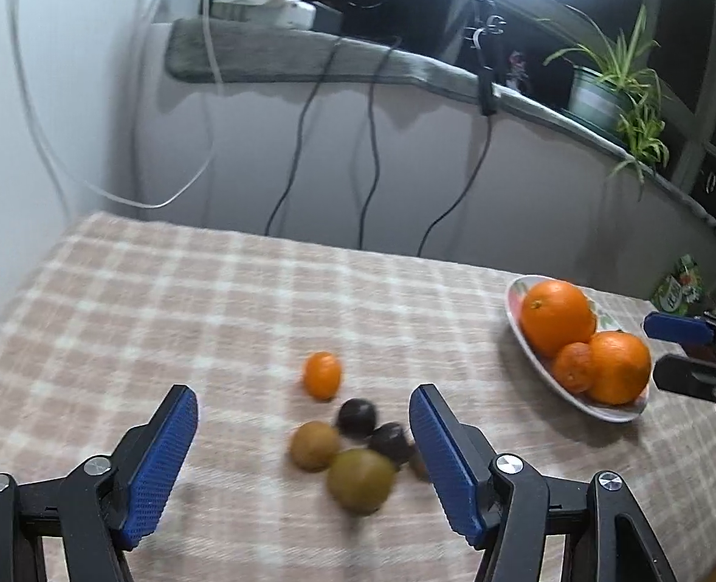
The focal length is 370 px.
Between point 251,8 and point 282,390, the one closer to the camera is point 282,390.
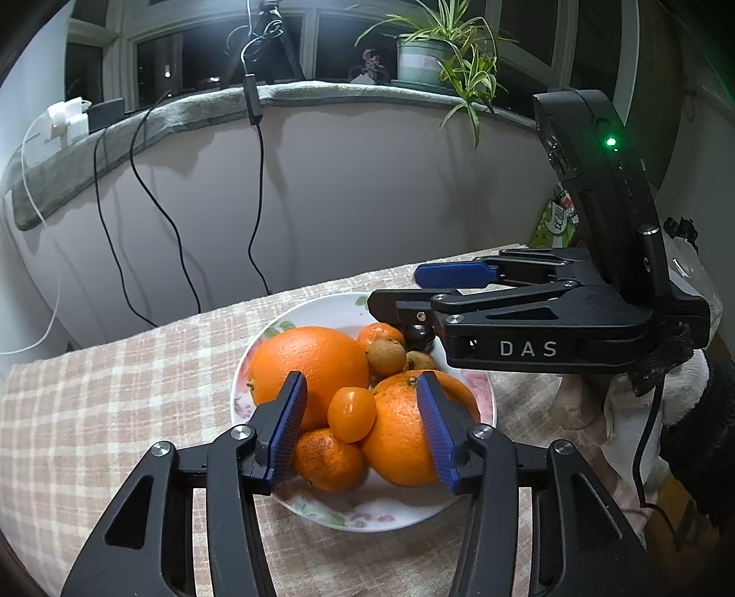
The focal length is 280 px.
Between point 370,423 and point 358,175, the one closer to the camera is point 370,423.
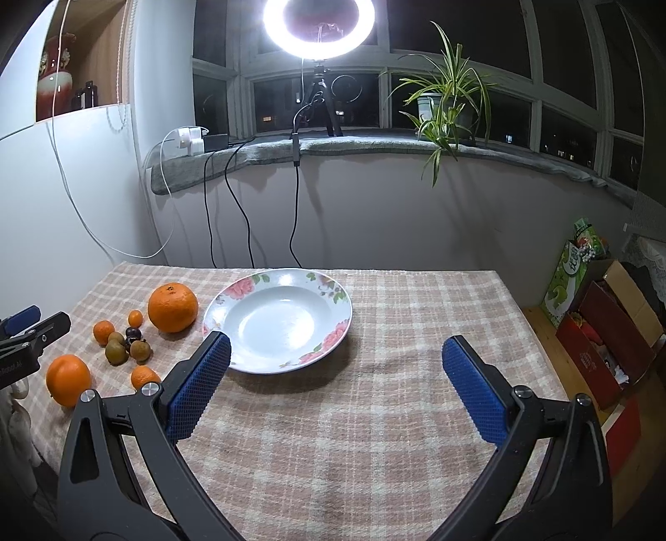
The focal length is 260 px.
Between point 352,97 and point 488,358, the one closer to the camera is point 488,358.
